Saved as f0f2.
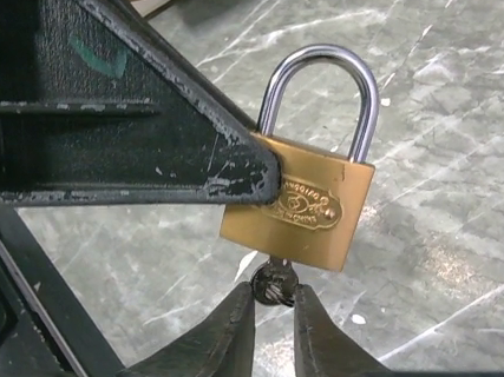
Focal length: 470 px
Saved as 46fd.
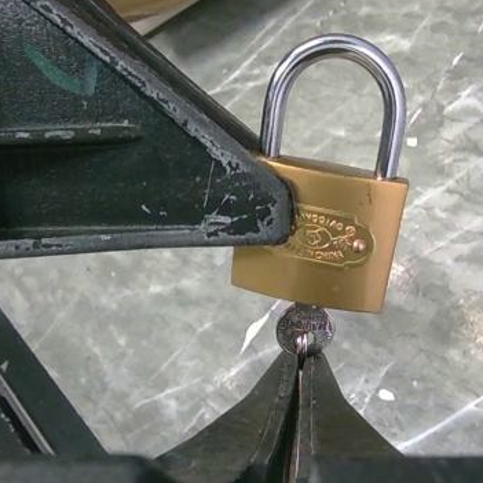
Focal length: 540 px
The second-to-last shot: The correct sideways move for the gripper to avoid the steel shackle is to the left.
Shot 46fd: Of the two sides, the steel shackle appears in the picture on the right.
